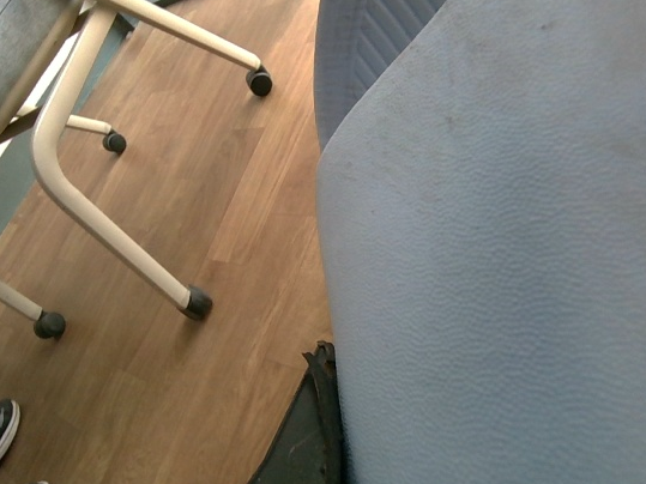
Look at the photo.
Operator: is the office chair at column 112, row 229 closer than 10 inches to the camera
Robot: No.
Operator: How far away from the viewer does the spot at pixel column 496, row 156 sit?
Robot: 2.5 inches.
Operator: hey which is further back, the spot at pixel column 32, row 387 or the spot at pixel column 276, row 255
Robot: The spot at pixel column 32, row 387.
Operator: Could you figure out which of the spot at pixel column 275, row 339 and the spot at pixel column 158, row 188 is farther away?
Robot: The spot at pixel column 158, row 188.
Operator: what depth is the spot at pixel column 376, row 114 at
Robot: 3.1 inches.
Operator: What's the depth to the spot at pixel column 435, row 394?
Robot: 2.5 inches.
